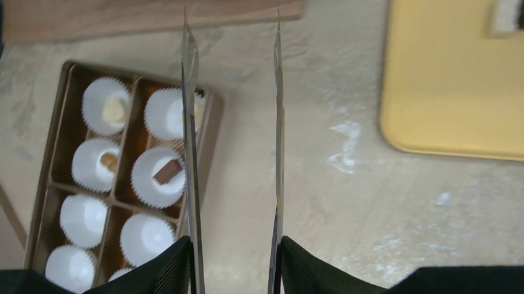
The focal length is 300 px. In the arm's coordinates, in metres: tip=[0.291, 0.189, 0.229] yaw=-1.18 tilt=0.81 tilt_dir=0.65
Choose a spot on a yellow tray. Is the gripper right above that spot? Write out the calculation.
Yellow tray: at (452, 111)
Going straight down, the gripper lands at: (284, 203)
Offset right in the picture ≈ 0.182 m
Offset up in the picture ≈ 0.100 m
Picture right, in the arm's axes = (cos(yaw), sin(yaw)) = (cos(-1.18), sin(-1.18)) = (0.381, -0.925)
Picture up, in the arm's axes = (-sin(yaw), cos(yaw)) = (0.925, 0.381)
Move = offset right × picture right + offset up × picture up = 0.182 × (0.381, -0.925) + 0.100 × (0.925, 0.381) = (0.162, -0.130) m
Target = tip + move = (0.291, 0.189) + (0.162, -0.130) = (0.453, 0.059) m
Distance to move = √(0.162² + (-0.130)²) = 0.208 m
Lined up (within 0.02 m)? 0.208 ≥ 0.02, so no
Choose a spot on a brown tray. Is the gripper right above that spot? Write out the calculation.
Brown tray: at (70, 132)
Going straight down, the gripper lands at: (284, 203)
Offset right in the picture ≈ -0.275 m
Offset up in the picture ≈ 0.095 m
Picture right, in the arm's axes = (cos(yaw), sin(yaw)) = (cos(-1.18), sin(-1.18)) = (0.381, -0.925)
Picture up, in the arm's axes = (-sin(yaw), cos(yaw)) = (0.925, 0.381)
Move = offset right × picture right + offset up × picture up = -0.275 × (0.381, -0.925) + 0.095 × (0.925, 0.381) = (-0.017, 0.291) m
Target = tip + move = (0.291, 0.189) + (-0.017, 0.291) = (0.274, 0.480) m
Distance to move = √((-0.017)² + 0.291²) = 0.291 m
Lined up (within 0.02 m)? 0.291 ≥ 0.02, so no
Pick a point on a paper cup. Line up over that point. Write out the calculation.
Paper cup: at (72, 263)
Going straight down, the gripper lands at: (284, 203)
Offset right in the picture ≈ -0.292 m
Offset up in the picture ≈ -0.085 m
Picture right, in the arm's axes = (cos(yaw), sin(yaw)) = (cos(-1.18), sin(-1.18)) = (0.381, -0.925)
Picture up, in the arm's axes = (-sin(yaw), cos(yaw)) = (0.925, 0.381)
Move = offset right × picture right + offset up × picture up = -0.292 × (0.381, -0.925) + (-0.085) × (0.925, 0.381) = (-0.190, 0.238) m
Target = tip + move = (0.291, 0.189) + (-0.190, 0.238) = (0.101, 0.427) m
Distance to move = √((-0.190)² + 0.238²) = 0.305 m
Already lined up (within 0.02 m)? 0.305 ≥ 0.02, so no
